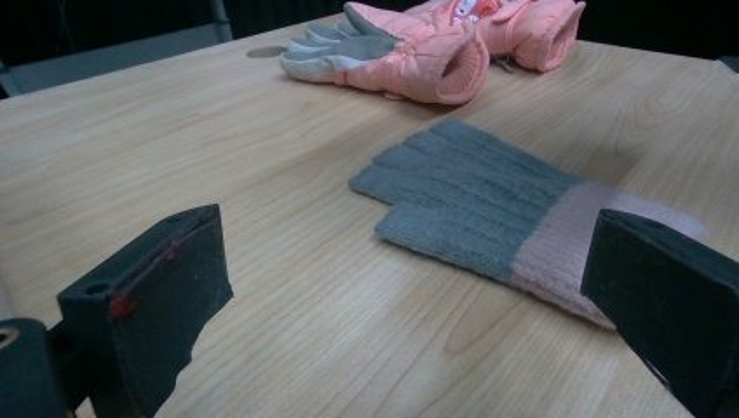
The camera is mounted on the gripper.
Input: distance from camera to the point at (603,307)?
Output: 8.7 centimeters
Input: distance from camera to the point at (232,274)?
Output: 17.2 centimeters
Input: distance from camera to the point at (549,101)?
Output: 30.5 centimeters
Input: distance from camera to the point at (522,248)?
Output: 15.7 centimeters
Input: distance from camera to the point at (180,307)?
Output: 7.2 centimeters
